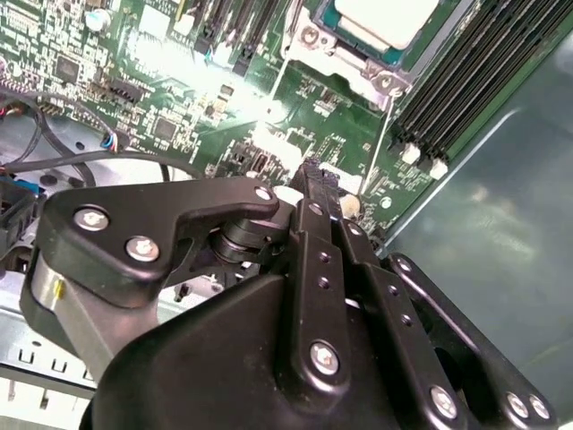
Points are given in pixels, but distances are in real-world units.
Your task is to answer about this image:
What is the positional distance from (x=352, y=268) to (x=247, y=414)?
59 mm

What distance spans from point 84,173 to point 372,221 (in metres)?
0.189

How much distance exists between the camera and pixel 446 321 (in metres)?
0.100

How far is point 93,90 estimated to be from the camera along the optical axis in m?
0.199

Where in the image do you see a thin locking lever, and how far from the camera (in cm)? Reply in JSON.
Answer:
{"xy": [377, 152], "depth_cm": 21.5}

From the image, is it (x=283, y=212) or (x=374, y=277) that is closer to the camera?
(x=374, y=277)

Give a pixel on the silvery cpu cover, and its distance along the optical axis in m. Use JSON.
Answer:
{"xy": [311, 42], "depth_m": 0.177}

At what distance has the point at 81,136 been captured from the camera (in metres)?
0.229

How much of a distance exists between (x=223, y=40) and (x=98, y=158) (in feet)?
0.335

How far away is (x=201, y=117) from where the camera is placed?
208 mm

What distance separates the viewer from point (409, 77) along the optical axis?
189mm

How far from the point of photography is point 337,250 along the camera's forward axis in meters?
0.101

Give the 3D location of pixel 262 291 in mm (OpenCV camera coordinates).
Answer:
(-5, 18, 81)

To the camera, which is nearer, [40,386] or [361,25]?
[361,25]

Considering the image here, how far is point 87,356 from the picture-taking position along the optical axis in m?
0.067

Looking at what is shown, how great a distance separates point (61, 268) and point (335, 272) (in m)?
0.060

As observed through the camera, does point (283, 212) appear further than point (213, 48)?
No

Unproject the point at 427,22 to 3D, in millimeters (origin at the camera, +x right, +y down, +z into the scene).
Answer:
(70, -94, 174)

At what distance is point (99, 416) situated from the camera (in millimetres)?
49
